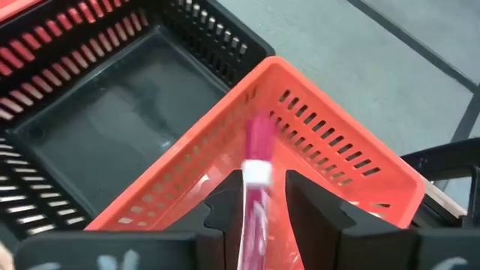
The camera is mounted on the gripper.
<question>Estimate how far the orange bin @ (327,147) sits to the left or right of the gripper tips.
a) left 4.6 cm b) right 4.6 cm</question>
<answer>b)</answer>
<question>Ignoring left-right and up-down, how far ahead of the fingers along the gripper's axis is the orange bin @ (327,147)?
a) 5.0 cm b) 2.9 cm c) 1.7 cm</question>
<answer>a)</answer>
